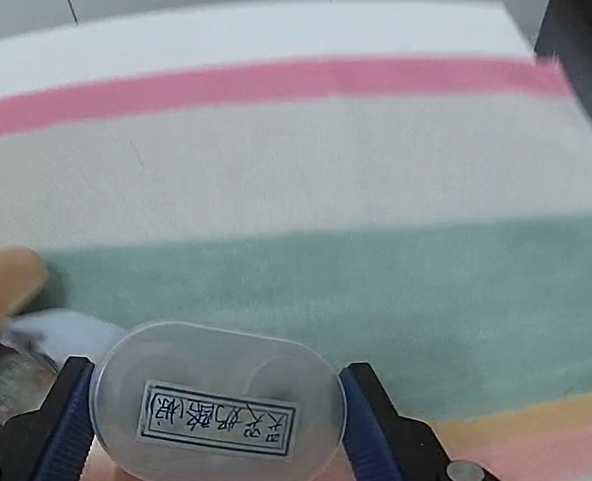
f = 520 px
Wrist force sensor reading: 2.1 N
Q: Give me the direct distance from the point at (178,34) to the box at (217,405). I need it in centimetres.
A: 25.8 centimetres.
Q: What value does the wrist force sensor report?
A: 2.1 N
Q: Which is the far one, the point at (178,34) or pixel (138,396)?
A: The point at (178,34).
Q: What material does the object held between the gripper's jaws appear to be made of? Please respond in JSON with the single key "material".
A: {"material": "plastic"}
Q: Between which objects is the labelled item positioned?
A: Between the two gripper jaws
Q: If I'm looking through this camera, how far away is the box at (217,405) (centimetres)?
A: 10.0 centimetres.
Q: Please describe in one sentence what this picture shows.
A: A gripper holds a translucent, rounded container with a printed label above a striped cloth in pink, white, green and orange tones.
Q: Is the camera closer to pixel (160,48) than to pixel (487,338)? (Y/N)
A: N.
